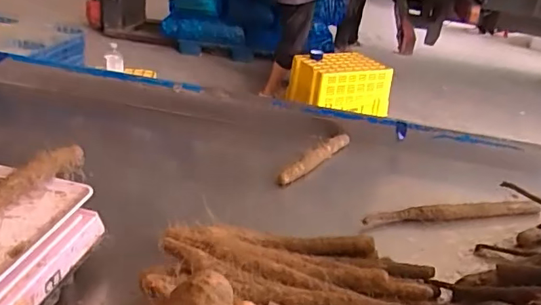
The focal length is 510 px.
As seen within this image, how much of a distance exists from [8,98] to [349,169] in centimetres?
94.1

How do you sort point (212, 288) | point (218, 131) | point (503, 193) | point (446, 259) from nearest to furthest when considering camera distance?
point (212, 288), point (446, 259), point (503, 193), point (218, 131)

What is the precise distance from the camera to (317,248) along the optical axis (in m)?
0.803

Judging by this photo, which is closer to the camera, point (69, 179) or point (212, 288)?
point (212, 288)

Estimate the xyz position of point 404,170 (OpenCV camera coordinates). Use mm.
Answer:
(333, 46, 1280)

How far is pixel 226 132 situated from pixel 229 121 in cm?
3.0

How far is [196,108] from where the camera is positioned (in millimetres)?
1322

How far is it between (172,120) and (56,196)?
664 millimetres

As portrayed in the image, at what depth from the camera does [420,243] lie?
92.5 centimetres

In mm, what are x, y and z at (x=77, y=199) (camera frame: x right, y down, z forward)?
(-261, 63, 698)

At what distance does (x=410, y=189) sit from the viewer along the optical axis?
125.0 centimetres

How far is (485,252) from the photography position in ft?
3.045

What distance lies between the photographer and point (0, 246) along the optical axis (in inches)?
23.45

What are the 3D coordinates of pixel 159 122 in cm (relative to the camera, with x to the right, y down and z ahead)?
(-29.2, -7.8, 135.8)

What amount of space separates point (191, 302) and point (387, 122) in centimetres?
111.8

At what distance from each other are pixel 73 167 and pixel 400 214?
0.602m

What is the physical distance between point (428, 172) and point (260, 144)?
1.415ft

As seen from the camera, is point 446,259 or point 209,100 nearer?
point 446,259

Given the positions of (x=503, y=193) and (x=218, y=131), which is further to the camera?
(x=218, y=131)

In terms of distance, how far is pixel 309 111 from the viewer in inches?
51.09

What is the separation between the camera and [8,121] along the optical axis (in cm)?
143.7

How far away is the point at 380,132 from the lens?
1.292 m

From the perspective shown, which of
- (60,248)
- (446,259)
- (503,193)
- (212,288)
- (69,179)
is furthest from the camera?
(503,193)
